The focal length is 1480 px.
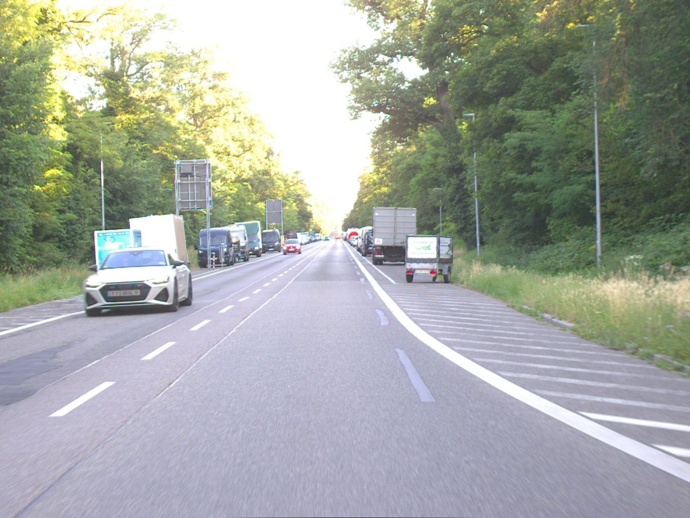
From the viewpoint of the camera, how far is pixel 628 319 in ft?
72.0

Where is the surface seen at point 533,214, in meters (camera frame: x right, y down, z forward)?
(9.38, -2.20, 73.59)

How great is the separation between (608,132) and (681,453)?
47.8m

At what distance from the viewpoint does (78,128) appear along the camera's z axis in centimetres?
7343

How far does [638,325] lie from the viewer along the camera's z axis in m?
21.0

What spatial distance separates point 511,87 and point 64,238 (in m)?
25.8

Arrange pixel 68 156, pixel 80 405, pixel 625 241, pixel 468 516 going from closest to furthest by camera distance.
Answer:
pixel 468 516 < pixel 80 405 < pixel 625 241 < pixel 68 156

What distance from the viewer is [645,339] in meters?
20.0

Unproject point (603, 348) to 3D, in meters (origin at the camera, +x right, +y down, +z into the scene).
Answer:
(3.57, 1.23, 20.44)

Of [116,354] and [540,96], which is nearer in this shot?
[116,354]

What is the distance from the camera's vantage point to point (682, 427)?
11.9m

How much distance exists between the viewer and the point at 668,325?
19943mm

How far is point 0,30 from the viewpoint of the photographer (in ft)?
209

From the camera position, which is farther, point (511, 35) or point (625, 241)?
point (511, 35)

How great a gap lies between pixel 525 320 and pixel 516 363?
9808 millimetres

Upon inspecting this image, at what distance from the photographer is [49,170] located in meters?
62.6

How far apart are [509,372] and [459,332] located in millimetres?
7155

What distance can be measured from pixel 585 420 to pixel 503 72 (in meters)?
54.0

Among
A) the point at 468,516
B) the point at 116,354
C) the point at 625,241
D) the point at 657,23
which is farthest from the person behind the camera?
the point at 625,241

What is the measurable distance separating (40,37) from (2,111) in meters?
10.6

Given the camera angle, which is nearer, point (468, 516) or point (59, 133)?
point (468, 516)

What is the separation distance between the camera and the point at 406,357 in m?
18.8

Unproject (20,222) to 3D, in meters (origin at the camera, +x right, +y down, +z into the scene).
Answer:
(-13.50, -1.49, 61.44)
